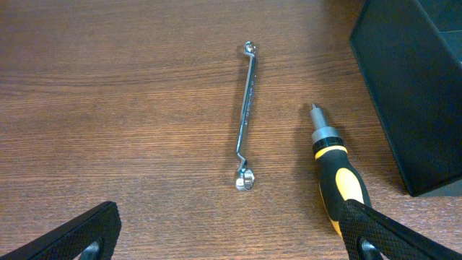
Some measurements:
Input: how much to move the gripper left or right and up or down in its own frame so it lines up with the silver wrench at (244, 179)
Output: It's 1.1 cm right and 4.9 cm down in the gripper's frame.
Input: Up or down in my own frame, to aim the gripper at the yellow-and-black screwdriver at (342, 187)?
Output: It's down.
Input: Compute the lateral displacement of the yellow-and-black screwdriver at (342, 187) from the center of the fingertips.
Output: 7.6 cm right or so.
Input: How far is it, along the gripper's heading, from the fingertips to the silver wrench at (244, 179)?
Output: Roughly 8.5 cm ahead of the tips.
